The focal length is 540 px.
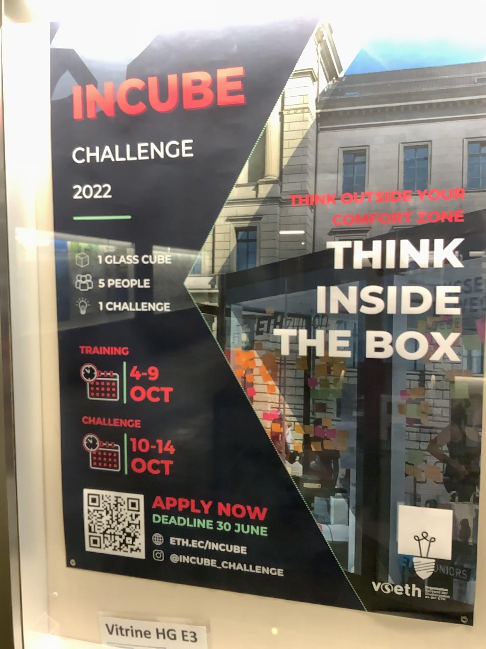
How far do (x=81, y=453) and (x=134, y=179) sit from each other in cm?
59

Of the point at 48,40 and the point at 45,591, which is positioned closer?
the point at 48,40

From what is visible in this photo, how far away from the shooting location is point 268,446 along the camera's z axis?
3.49 feet

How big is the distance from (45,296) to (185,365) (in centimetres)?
35

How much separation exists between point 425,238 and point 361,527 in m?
0.55

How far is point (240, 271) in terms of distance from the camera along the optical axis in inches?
41.2

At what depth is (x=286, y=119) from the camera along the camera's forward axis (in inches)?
39.1

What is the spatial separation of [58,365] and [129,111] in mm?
547

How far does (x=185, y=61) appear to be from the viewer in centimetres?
104

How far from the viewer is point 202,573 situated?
3.69 ft

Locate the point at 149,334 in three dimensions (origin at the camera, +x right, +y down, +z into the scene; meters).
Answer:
(-0.19, 0.04, 1.11)

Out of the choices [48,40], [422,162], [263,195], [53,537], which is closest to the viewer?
[422,162]

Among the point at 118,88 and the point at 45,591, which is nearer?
the point at 118,88

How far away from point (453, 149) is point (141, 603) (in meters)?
1.10

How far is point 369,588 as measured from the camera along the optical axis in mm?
1032

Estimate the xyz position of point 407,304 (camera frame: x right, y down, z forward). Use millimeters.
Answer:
(297, -24, 978)

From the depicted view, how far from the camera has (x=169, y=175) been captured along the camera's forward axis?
42.1 inches

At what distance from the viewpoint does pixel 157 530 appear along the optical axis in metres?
1.14

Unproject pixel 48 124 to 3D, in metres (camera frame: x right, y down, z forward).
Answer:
(-0.41, -0.40, 1.14)

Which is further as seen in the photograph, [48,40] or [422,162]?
[48,40]

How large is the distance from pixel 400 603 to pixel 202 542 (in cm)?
40

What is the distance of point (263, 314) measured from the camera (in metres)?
1.04

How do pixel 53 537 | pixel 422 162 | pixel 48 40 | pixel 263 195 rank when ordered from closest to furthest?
pixel 422 162
pixel 263 195
pixel 48 40
pixel 53 537
